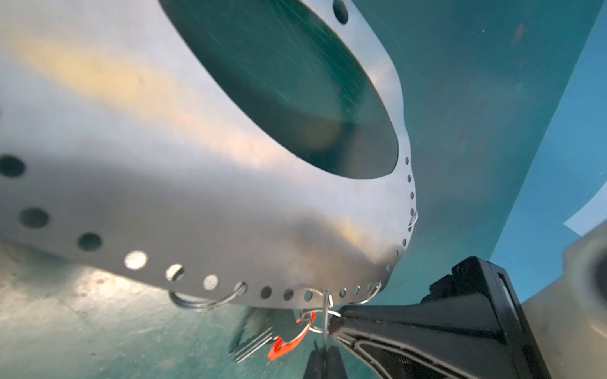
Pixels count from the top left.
Depth reading at the point at column 563, row 234? Maybe 17.2 inches.
Tell which is farther away: the point at column 505, row 87 or the point at column 490, row 365. The point at column 505, row 87 is further.
Camera-to-point at column 265, row 130 range? Its depth is about 4.5 inches.
What is the distance between the point at column 175, row 208 and the point at column 238, row 63, measured point to point? It comes to 2.1 inches.
Could you work out the distance between the point at column 505, row 87 and the point at column 535, row 74? Around 3.5 inches.
What's the distance from my viewpoint to the point at column 175, row 208? Around 3.5 inches.
What is the distance between the point at column 563, row 234 and the point at column 265, row 130, measured point to point? Estimated: 23.5 inches.
